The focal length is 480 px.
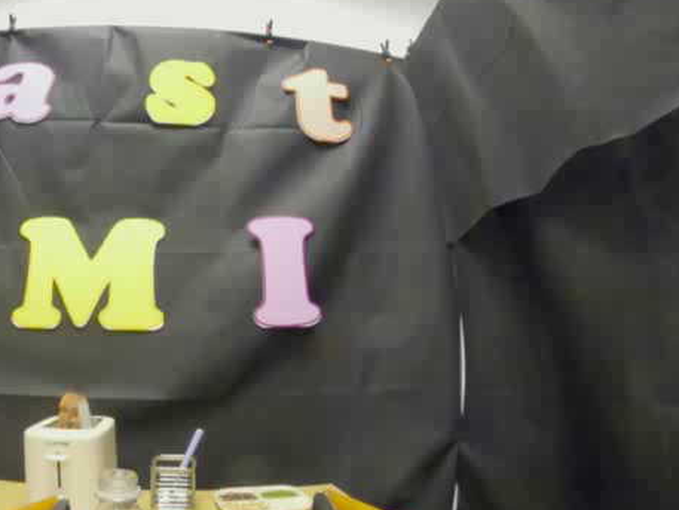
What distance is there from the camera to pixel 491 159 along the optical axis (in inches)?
40.05

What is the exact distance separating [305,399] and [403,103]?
0.951m

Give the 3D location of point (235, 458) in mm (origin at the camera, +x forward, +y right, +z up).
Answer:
(889, -196, -480)

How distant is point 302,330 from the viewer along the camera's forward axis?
40.25 inches

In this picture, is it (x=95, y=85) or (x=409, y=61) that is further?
(x=409, y=61)

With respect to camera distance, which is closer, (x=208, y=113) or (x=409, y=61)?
(x=208, y=113)

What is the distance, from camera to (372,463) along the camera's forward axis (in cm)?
94.8

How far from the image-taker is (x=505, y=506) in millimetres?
822

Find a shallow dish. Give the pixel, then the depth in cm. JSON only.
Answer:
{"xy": [263, 501], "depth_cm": 64.1}

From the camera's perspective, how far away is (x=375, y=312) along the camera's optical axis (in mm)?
1075

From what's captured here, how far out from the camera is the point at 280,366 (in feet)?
3.224

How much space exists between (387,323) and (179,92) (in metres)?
0.835

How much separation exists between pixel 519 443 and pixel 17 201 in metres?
1.236

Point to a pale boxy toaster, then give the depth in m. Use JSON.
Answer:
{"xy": [70, 461], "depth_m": 0.518}

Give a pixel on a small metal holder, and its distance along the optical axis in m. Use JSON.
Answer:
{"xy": [173, 485], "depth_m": 0.607}

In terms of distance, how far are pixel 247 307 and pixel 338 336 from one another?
0.212m

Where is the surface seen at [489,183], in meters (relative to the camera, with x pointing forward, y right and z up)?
(1.021, 0.342, 0.184)

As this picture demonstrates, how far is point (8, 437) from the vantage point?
71.7 centimetres

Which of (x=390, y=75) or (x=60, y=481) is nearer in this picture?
(x=60, y=481)

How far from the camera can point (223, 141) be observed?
44.68 inches
